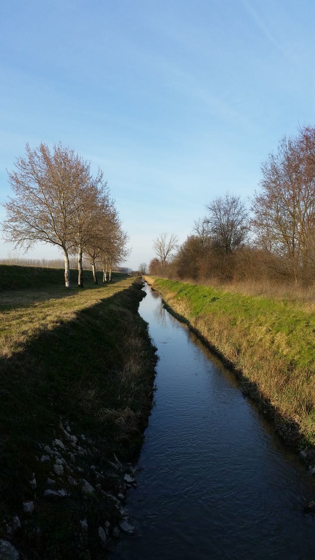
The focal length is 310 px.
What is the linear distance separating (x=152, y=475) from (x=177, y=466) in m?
0.64

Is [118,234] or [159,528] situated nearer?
[159,528]

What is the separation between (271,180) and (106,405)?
22410 millimetres

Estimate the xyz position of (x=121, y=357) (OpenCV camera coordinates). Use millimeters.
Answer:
(-1406, 3062, 12391)

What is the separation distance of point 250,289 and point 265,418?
14946 millimetres

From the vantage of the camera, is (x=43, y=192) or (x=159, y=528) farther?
(x=43, y=192)

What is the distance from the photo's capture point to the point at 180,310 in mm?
29062

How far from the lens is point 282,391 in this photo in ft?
31.5

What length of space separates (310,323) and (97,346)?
8490 millimetres

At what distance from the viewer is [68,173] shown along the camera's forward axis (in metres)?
28.4

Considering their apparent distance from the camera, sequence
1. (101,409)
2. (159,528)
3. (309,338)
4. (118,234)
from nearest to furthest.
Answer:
(159,528)
(101,409)
(309,338)
(118,234)

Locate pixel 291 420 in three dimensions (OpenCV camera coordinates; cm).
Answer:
(364, 381, 853)

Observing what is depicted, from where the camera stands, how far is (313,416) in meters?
7.95

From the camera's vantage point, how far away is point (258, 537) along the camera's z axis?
5242 mm

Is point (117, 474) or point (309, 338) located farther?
point (309, 338)

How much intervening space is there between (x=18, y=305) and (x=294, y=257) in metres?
18.8

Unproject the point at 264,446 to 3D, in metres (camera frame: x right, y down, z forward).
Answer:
(2.74, 4.25, 8.02)

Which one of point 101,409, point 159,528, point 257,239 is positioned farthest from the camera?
point 257,239

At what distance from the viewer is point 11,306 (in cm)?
1552

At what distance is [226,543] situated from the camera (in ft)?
16.7

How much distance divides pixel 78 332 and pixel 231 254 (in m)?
28.0

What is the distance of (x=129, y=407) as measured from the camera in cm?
861

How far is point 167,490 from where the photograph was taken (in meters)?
6.36
